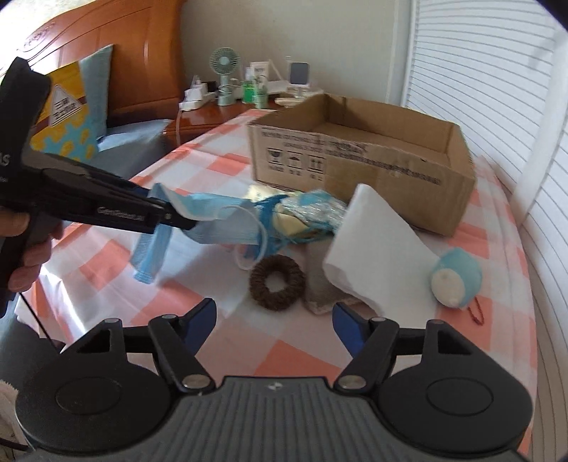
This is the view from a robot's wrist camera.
**In a left-right mirrored copy of the photo, which side of the brown scrunchie seen at (279, 300) is the small blue plush toy seen at (456, 276) on, left or right?**
left

**Nudging the small blue plush toy seen at (456, 276) so it sits nearer the image's vertical centre line means moving it which way, right or left?**
left

**Should a rope on the white cloth seen at (377, 260) be pulled rightwards to centre it in the frame?**
no

